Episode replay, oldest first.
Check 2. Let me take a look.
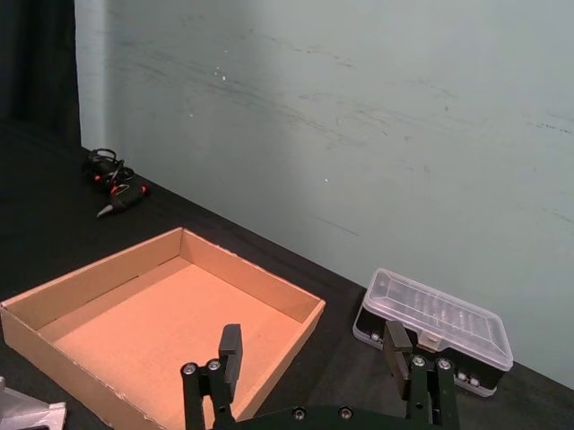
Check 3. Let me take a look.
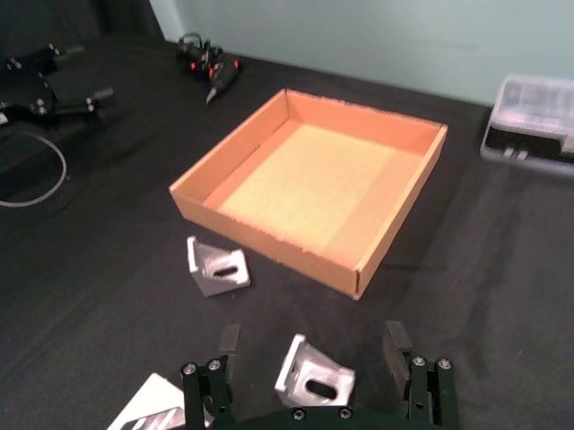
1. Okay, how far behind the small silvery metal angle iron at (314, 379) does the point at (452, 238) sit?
Around 77mm.
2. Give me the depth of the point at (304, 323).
Around 273mm.
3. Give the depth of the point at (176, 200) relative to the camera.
Around 345mm.
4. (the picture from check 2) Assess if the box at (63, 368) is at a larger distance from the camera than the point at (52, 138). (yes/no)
No.
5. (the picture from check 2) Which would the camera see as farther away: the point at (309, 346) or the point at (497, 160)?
The point at (497, 160).
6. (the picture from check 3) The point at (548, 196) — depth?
Around 333mm.
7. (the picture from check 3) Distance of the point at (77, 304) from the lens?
Around 305mm.
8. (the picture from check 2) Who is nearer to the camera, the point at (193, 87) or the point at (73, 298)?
The point at (73, 298).
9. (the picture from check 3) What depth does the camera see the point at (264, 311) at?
Around 283mm.
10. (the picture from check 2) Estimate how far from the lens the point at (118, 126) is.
Around 1063mm.
